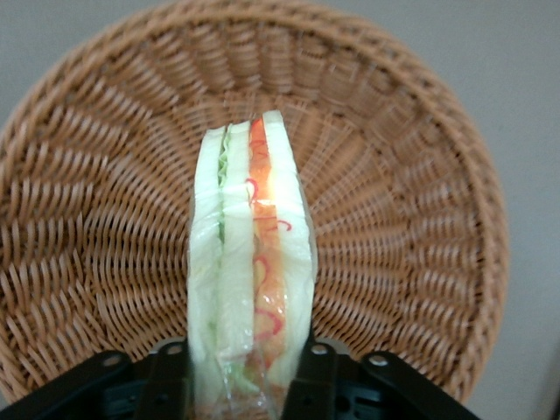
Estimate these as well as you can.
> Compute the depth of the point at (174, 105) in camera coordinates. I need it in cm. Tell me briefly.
The point at (174, 105) sits about 21.5 cm away.
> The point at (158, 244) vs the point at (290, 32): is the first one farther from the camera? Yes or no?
yes
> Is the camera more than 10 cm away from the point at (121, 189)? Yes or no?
yes
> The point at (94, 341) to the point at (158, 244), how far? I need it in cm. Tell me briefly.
approx 7.5 cm
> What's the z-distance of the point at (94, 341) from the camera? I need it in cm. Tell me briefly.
The point at (94, 341) sits about 21.8 cm away.
